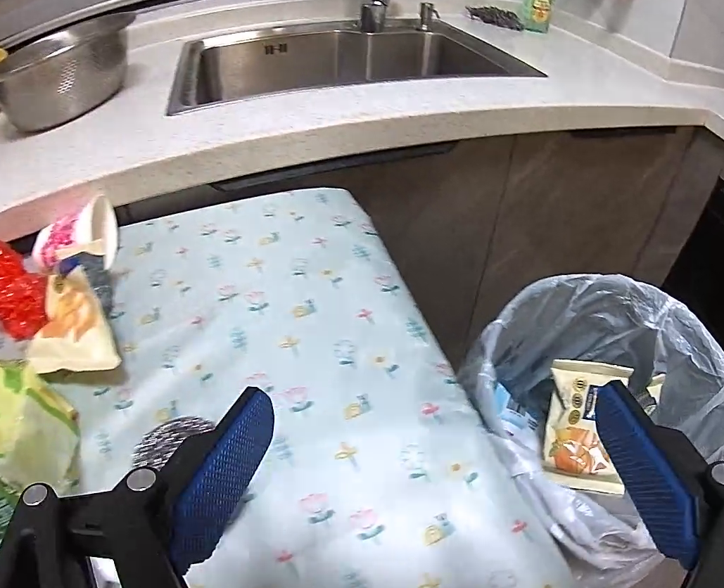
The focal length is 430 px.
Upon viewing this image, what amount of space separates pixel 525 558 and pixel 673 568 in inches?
38.91

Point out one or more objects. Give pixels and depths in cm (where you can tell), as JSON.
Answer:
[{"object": "cream snack bag", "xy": [74, 328], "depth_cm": 29.3}, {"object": "kitchen counter", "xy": [358, 110], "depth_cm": 46.1}, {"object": "small table", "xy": [316, 342], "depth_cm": 32.4}, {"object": "tipped pink cup", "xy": [77, 237], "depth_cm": 35.0}, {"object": "steel sink", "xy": [344, 60], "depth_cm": 83.0}, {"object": "colander", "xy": [60, 74]}]

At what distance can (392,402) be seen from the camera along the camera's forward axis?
28.7cm

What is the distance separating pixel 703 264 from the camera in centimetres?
75.1

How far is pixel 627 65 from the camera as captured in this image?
2.412 feet

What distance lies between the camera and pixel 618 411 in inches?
3.59

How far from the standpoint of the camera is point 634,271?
0.966m

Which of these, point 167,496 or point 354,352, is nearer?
point 167,496

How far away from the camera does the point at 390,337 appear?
1.070 feet

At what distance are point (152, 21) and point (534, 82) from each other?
0.779 metres

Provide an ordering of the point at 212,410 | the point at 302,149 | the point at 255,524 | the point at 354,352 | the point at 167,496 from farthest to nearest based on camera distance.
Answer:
the point at 302,149 → the point at 354,352 → the point at 212,410 → the point at 255,524 → the point at 167,496

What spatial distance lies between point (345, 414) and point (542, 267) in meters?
0.639

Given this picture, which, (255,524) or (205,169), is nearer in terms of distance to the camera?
(255,524)

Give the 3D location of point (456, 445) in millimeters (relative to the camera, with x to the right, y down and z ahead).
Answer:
(58, 98, 262)

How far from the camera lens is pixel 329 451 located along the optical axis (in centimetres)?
26.3

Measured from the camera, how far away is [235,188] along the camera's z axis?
0.448 metres

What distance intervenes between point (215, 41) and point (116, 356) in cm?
72.8

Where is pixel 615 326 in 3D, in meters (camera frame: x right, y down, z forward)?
(0.254, 0.037, 0.384)
